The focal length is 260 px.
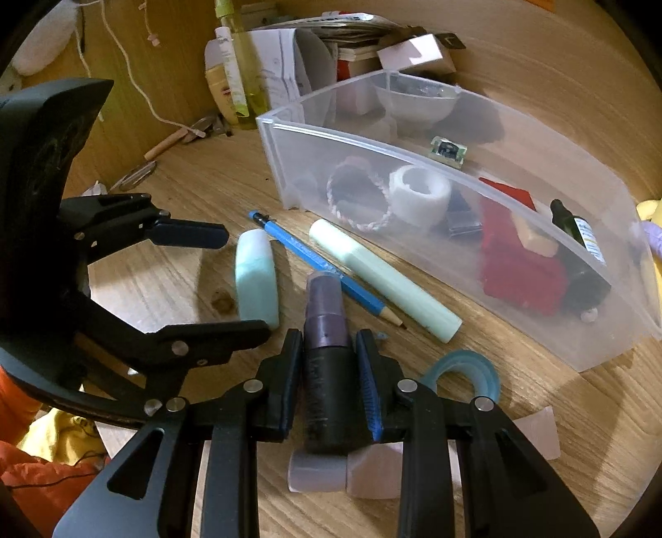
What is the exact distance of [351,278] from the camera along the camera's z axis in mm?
153

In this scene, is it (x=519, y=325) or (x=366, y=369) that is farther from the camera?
(x=519, y=325)

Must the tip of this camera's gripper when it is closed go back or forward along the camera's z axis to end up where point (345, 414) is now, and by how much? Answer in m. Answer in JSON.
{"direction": "back", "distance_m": 0.041}

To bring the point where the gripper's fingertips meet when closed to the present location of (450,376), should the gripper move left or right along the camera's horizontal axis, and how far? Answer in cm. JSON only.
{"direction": "right", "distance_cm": 6.3}

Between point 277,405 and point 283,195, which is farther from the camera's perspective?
point 283,195

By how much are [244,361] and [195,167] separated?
0.818ft

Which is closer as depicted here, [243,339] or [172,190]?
[243,339]

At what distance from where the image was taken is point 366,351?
10.0cm

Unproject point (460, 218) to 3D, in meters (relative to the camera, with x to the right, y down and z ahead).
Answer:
(0.059, -0.025, 0.100)

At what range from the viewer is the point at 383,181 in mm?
115

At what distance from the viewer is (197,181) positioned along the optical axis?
0.243 meters

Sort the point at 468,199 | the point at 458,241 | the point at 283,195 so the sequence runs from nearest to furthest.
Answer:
the point at 468,199
the point at 458,241
the point at 283,195

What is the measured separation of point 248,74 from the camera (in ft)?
0.777

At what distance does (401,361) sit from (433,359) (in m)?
0.017

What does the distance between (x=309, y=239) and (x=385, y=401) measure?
125mm

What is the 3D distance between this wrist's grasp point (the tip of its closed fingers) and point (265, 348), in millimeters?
35

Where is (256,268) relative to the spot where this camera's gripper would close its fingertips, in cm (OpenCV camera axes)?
(-4.2, -4.0, 1.9)

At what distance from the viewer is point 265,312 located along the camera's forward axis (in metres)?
0.137

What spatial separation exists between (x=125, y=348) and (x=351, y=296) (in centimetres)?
11.7

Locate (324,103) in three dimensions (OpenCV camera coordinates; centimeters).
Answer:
(-0.1, -12.5, 15.7)

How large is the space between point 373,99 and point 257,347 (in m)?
0.230

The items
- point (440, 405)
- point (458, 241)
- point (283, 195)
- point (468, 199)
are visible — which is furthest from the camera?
point (283, 195)

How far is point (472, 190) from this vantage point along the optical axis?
0.084 m

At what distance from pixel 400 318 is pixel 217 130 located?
1.142 ft

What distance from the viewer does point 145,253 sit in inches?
7.50

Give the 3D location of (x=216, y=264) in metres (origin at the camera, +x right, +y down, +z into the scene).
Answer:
(-0.078, -0.008, 0.172)

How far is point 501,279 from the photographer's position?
0.347ft
